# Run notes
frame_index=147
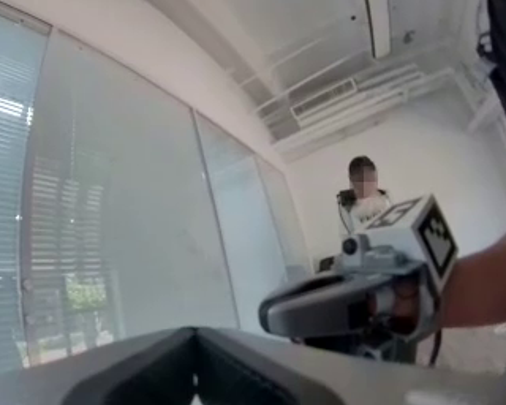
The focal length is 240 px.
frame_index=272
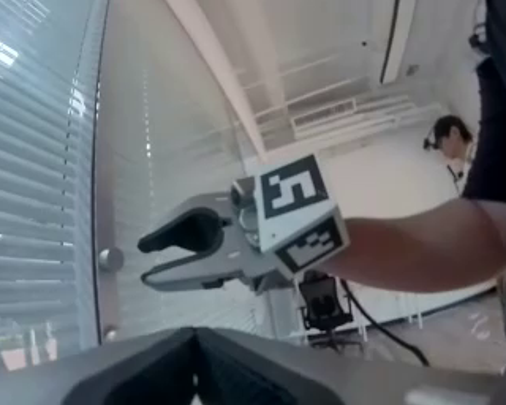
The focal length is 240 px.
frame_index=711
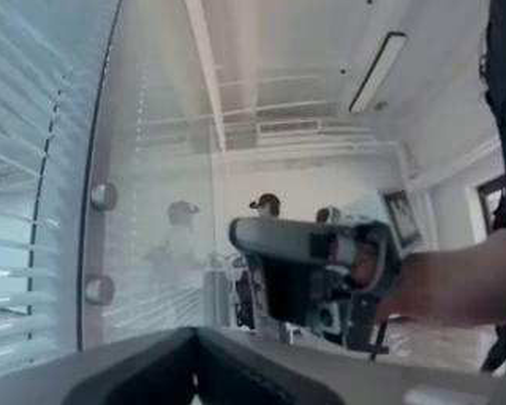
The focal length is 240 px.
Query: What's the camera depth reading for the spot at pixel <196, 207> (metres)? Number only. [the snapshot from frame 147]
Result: 1.26
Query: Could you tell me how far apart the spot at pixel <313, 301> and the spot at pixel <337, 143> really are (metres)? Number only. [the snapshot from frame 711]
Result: 3.63
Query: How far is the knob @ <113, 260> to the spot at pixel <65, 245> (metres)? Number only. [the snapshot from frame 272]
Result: 0.06
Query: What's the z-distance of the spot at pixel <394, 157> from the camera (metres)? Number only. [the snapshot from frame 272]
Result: 3.26
